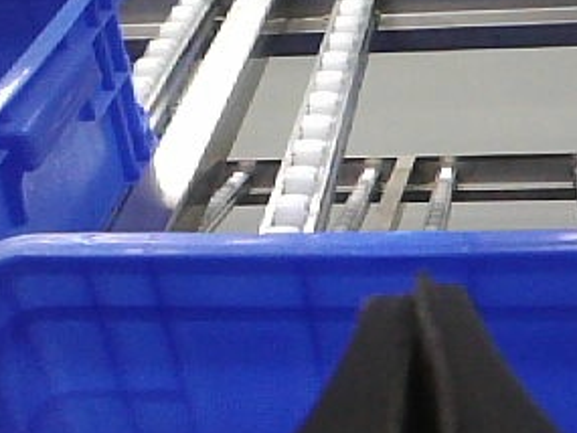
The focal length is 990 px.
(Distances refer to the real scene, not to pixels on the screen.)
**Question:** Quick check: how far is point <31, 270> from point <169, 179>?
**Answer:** 31.0 cm

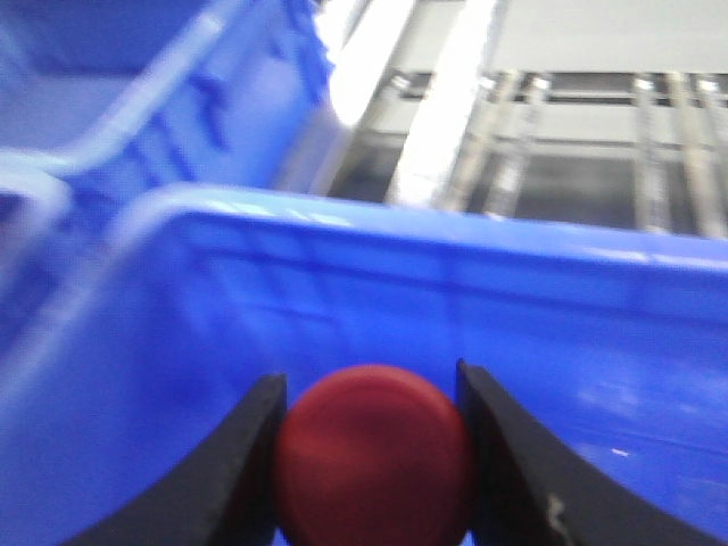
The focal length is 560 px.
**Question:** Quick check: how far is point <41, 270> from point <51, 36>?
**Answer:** 51.1 cm

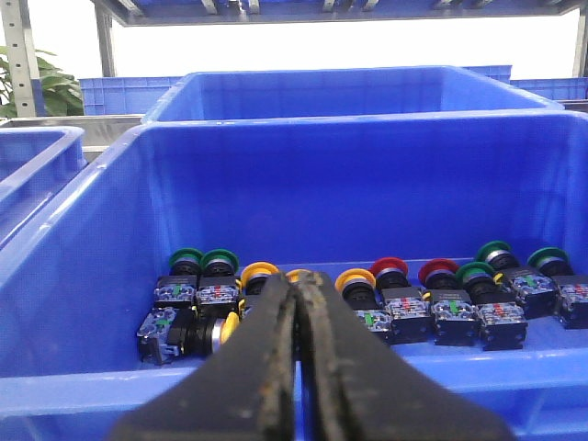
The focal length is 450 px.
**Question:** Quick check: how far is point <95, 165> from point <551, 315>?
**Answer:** 40.0 cm

